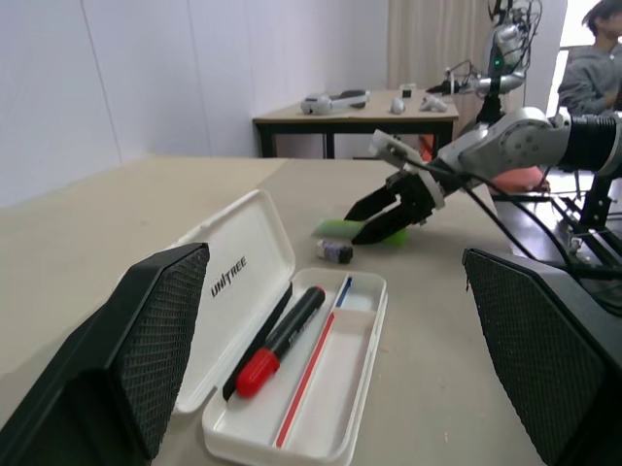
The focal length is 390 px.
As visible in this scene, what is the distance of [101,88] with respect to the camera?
0.767 meters

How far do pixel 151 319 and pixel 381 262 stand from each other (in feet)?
1.136

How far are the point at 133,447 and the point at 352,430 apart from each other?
0.573 ft

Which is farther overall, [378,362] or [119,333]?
[378,362]

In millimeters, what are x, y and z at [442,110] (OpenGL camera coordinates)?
(475, 448, -1367)

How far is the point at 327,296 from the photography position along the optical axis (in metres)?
0.348

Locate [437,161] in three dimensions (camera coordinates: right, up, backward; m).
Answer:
(0.145, 0.083, -0.434)

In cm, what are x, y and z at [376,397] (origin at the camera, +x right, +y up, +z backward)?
(4.1, -10.2, -23.7)

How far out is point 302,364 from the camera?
26.6 centimetres

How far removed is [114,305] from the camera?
0.219 ft

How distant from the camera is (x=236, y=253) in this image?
299 millimetres

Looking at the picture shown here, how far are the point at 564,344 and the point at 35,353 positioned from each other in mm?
354

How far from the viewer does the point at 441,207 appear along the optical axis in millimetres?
416

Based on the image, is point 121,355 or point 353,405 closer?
point 121,355

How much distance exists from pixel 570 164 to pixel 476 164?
0.091m

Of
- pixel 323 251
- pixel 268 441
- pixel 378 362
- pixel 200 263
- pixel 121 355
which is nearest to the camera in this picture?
pixel 121 355

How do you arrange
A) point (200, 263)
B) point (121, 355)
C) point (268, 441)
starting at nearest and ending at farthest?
point (121, 355) → point (200, 263) → point (268, 441)

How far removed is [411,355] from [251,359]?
112 mm

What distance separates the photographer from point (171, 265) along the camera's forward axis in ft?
0.262

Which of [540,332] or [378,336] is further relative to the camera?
[378,336]

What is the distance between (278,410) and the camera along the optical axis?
22.9 cm

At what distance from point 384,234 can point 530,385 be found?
0.361 metres

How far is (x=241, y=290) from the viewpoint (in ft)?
0.968
